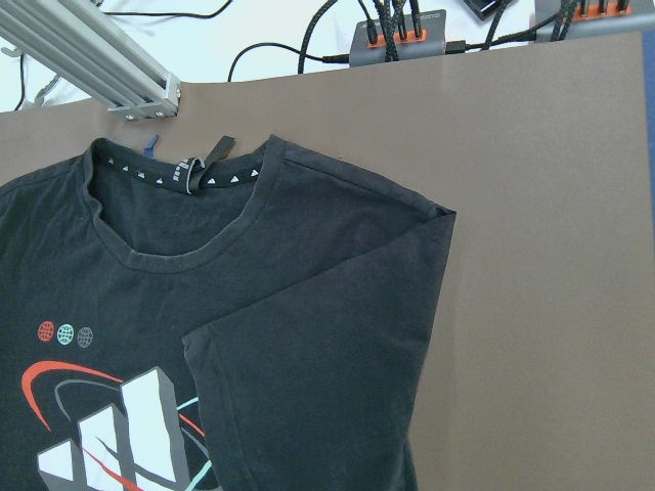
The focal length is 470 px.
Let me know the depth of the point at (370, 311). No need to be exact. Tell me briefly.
Roughly 13 inches from the viewpoint.
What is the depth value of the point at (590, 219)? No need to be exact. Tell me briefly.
12 inches from the camera.
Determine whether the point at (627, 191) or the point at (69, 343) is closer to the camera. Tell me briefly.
the point at (627, 191)
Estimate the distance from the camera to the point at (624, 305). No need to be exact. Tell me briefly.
Close to 12 inches.
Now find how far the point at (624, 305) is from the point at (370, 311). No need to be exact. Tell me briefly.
Roughly 6 inches in a straight line.
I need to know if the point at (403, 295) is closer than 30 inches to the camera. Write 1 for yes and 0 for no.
1
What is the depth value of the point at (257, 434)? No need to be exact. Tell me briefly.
Roughly 13 inches from the viewpoint.
